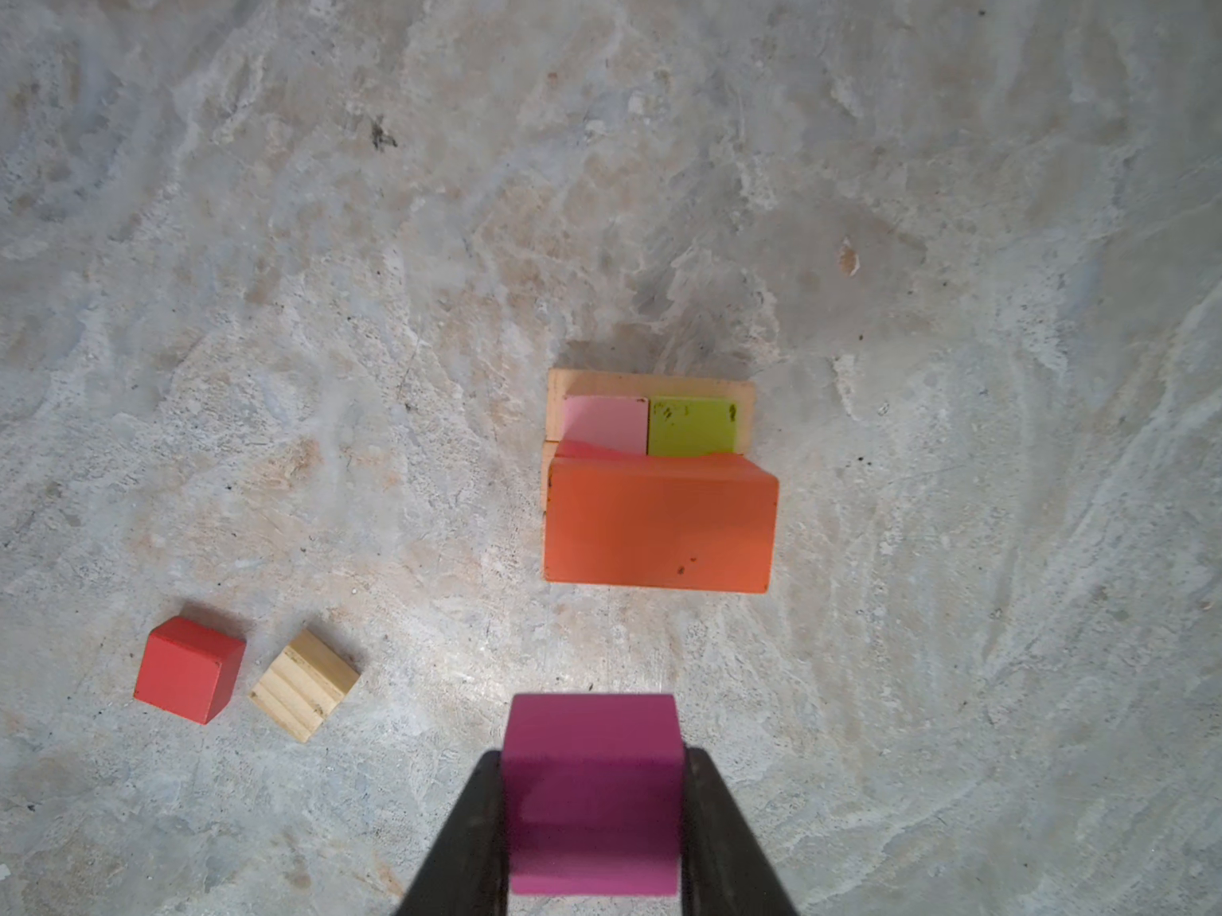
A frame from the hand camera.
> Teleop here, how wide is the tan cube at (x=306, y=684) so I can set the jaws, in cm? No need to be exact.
3 cm
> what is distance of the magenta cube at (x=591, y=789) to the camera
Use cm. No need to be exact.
9 cm
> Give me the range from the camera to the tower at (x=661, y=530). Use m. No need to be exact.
0.14 m
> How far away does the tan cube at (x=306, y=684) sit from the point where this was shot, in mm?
215 mm
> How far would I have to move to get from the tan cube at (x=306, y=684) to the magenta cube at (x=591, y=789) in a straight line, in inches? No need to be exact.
7 in
